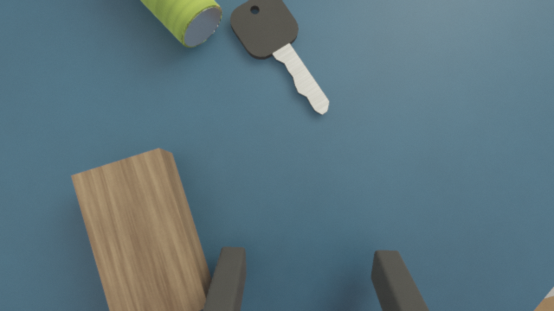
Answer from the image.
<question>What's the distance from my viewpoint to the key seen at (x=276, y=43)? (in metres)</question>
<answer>About 0.131 m.</answer>
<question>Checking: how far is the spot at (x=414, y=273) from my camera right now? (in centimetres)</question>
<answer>About 12.8 cm.</answer>
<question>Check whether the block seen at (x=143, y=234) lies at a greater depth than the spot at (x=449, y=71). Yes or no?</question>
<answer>No.</answer>
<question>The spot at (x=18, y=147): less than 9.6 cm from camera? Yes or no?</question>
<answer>No.</answer>
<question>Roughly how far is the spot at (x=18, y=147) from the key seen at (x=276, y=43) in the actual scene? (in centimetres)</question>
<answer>About 11.3 cm.</answer>
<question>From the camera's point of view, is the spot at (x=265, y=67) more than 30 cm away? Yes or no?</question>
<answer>No.</answer>
